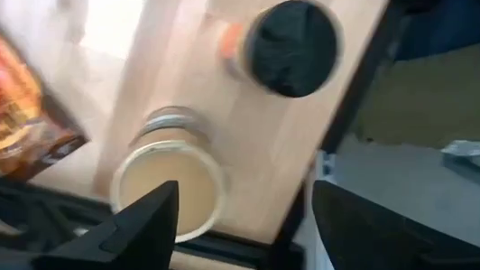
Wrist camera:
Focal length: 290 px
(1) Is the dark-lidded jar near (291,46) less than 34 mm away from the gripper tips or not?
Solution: no
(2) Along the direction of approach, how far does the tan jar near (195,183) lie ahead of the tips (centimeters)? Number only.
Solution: 3.8
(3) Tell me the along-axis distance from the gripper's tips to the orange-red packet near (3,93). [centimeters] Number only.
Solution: 12.1
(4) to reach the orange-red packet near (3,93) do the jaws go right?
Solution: no
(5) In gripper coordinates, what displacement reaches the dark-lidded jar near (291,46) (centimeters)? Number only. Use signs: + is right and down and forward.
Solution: (2.4, -5.2, 4.4)
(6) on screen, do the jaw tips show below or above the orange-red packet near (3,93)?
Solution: below
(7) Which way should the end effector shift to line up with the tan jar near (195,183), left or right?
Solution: left
